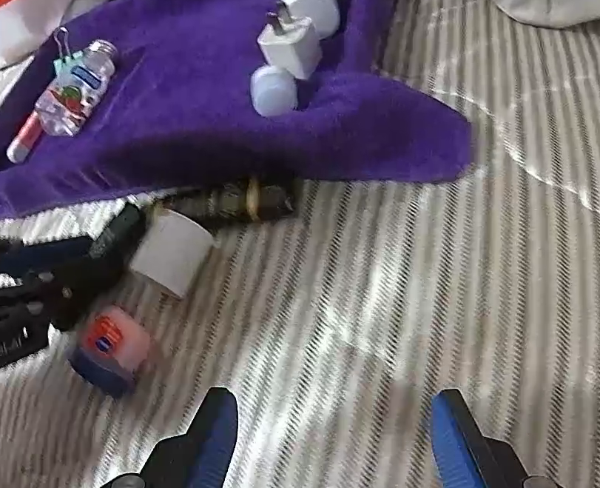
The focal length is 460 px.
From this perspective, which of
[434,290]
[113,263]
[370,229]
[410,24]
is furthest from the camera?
[410,24]

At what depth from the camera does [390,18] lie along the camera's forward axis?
0.887 ft

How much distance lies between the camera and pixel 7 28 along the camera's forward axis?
16.77 inches

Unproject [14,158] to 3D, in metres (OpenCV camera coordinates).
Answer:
(-0.237, -0.075, 0.321)

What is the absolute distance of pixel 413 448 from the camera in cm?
14.4

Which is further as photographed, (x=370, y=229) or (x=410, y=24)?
(x=410, y=24)

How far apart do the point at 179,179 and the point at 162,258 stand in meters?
0.058

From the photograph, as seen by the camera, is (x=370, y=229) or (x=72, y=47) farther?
(x=72, y=47)

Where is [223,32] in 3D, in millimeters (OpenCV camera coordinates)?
(-60, -161, 317)

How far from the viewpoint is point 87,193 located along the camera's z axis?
0.855 ft

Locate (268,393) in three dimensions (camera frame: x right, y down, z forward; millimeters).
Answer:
(-13, 58, 172)

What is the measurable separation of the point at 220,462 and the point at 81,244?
174mm

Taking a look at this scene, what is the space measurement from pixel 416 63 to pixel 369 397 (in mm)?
188

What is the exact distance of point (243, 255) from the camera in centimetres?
20.9

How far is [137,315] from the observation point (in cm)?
21.3

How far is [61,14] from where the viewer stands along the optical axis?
0.441m

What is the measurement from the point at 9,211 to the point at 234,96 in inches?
7.47

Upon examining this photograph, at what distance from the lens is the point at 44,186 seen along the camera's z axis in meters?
0.260

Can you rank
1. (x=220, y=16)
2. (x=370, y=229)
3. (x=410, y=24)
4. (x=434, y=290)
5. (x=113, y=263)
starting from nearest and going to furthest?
(x=434, y=290) → (x=370, y=229) → (x=113, y=263) → (x=410, y=24) → (x=220, y=16)

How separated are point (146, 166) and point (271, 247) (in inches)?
3.27

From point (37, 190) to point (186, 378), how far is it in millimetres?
175

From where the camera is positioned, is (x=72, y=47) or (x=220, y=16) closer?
(x=220, y=16)

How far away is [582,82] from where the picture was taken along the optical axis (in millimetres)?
203
